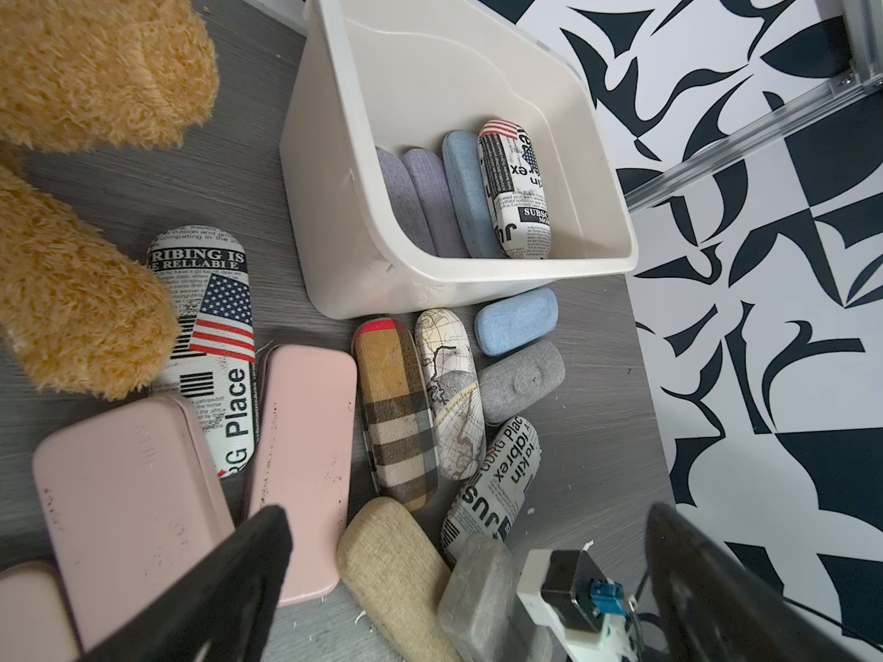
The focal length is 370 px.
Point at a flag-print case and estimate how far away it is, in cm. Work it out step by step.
Pixel: (196, 256)
Opposite edges: (195, 225), (206, 438)
Span in pixels = √((206 − 195)² + (438 − 225)²) = 213 px
Physical span ≈ 13.8 cm
Distance = focal length × physical span ÷ span in pixels = 370 × 13.8 ÷ 213 = 24.0 cm
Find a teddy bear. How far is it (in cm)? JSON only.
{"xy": [37, 74], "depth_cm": 16.2}
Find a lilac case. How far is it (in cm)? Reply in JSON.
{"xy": [137, 516], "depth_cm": 19.5}
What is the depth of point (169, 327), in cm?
21.4
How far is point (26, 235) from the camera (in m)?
0.180
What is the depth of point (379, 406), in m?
0.307
